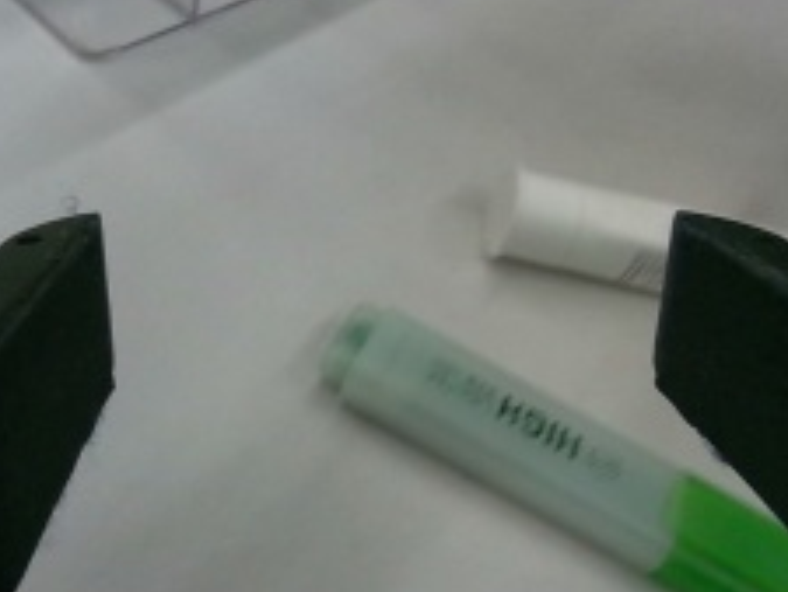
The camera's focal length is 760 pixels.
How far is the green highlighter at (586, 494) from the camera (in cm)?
16.9
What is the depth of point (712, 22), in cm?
32.9
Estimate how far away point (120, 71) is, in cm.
24.3
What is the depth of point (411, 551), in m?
0.157
